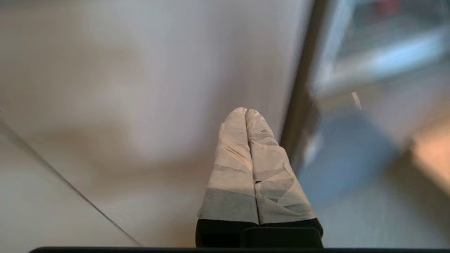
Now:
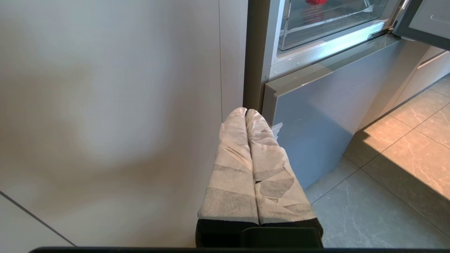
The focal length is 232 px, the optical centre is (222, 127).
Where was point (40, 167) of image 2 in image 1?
[93, 160]
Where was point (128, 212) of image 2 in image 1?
[164, 201]
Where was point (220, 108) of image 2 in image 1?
hidden
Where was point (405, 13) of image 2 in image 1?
out of view
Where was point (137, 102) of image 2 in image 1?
[180, 106]
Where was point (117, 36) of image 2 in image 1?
[167, 47]
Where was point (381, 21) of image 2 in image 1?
out of view
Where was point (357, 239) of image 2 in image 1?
out of view
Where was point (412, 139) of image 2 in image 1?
out of view
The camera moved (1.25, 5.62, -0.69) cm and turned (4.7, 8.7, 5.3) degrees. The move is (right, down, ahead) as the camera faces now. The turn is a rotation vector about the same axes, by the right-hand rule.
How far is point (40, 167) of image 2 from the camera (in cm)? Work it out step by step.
In image 1: (93, 160)
Lens distortion: small
With the camera's turn undone = (93, 160) rotated by (-4.7, -8.7, -5.3) degrees = (44, 199)
Parallax in y = 199 - 167 = 32 px
Pixels from centre = 199 - 127 = 72 px
Depth = (focal length * move down - pixels from centre * move ahead) / parallax = (232 * 5.62 - 72 * (-0.69)) / 32 = (1303.84 - (-49.68)) / 32 = 1353.52 / 32 = 42.3 cm
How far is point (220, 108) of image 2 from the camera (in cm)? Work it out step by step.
In image 1: hidden, so can't triangulate
Depth by eye ≈ 59.4 cm
